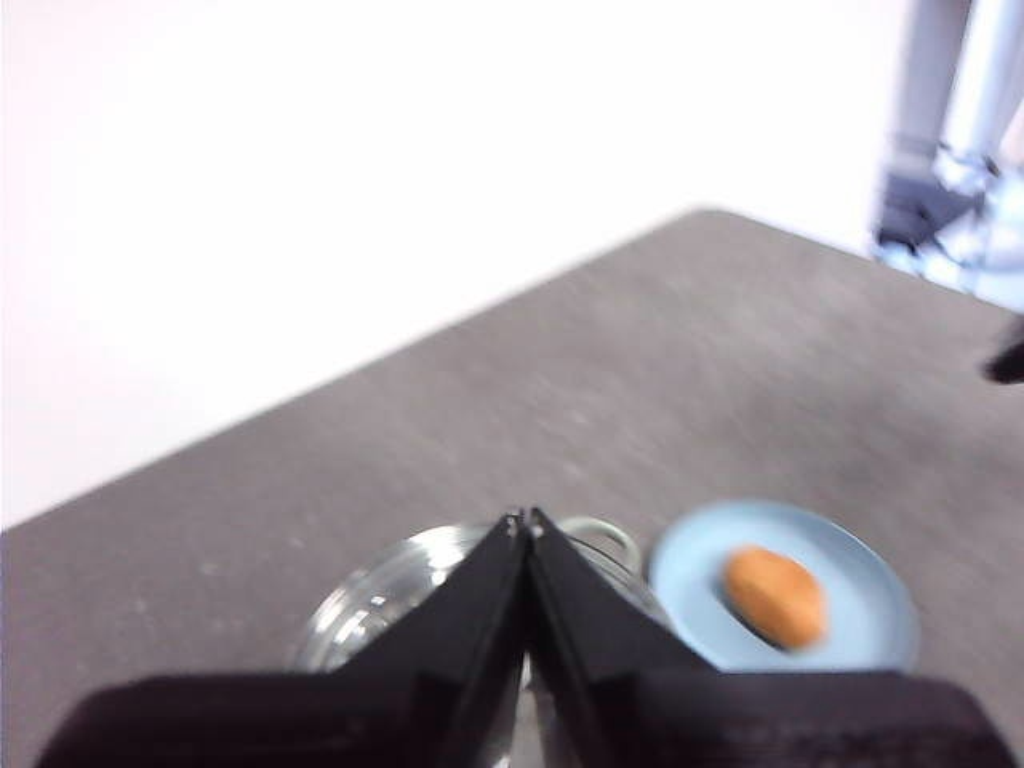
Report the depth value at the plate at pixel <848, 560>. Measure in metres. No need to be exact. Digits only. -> 0.62
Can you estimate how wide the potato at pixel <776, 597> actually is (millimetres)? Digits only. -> 63
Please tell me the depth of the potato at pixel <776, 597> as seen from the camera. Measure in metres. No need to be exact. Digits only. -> 0.56
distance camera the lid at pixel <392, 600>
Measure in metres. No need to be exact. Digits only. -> 0.48
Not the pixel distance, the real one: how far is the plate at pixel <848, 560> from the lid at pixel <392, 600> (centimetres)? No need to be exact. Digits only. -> 39
